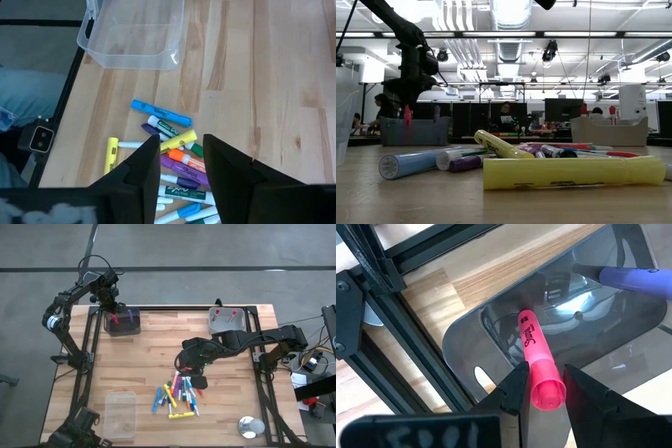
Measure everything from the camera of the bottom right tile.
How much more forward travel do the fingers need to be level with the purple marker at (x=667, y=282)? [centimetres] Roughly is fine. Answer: 2 cm.
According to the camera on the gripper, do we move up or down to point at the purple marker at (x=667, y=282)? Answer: Up.
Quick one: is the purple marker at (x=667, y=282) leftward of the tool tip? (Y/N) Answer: N.
